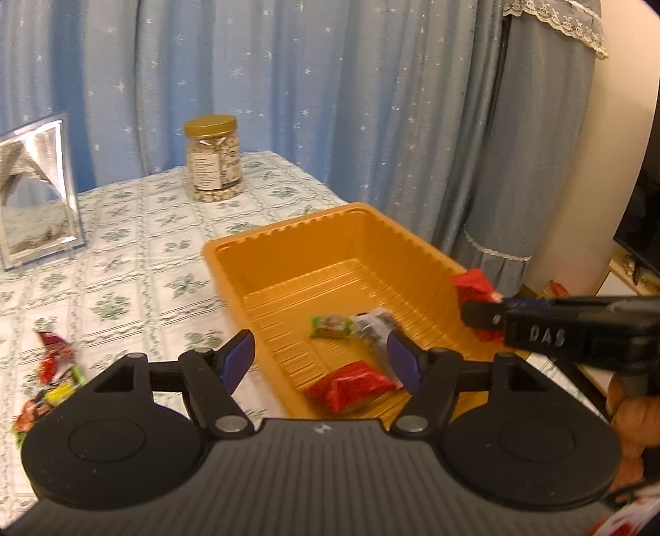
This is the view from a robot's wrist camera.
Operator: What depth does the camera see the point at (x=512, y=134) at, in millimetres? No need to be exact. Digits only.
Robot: 894
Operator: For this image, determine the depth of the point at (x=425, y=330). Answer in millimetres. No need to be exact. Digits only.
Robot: 302
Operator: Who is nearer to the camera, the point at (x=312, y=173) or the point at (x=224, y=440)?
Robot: point at (x=224, y=440)
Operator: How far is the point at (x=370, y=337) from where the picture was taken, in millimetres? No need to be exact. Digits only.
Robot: 267
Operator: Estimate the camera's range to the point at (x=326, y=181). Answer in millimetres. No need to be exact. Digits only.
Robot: 1002
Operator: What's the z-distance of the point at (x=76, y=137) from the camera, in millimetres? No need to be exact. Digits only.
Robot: 503
